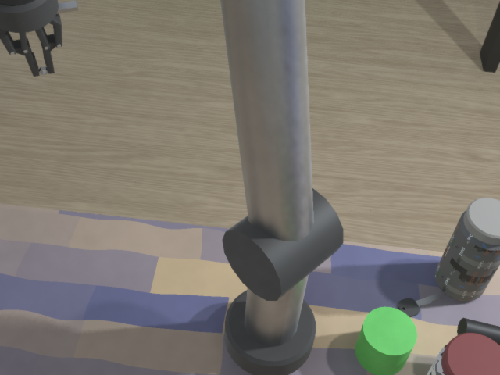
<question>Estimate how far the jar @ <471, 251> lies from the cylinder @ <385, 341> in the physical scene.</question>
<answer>13.5cm</answer>
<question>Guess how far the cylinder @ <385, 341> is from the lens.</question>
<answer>69.4cm</answer>
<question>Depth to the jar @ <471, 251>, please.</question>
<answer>71.8cm</answer>
